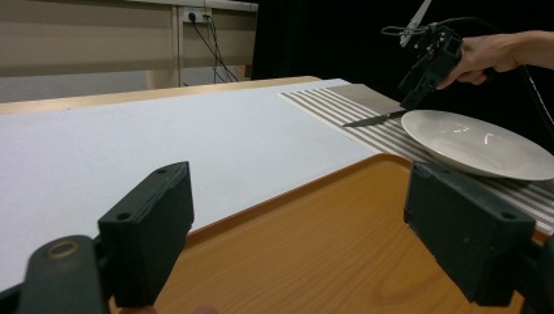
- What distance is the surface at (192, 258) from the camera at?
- In this image, the depth of the surface at (192, 258) is roughly 22.1 cm.
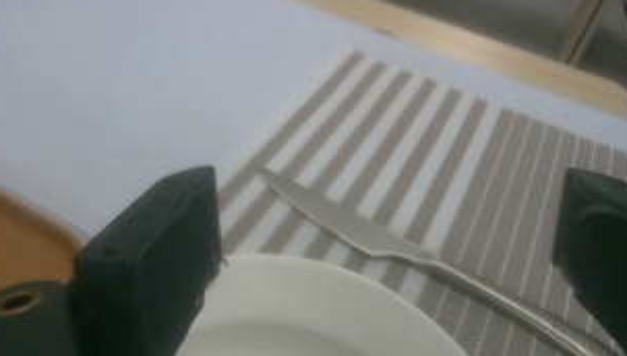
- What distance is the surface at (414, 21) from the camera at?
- In this image, the depth of the surface at (414, 21) is roughly 47.6 cm.
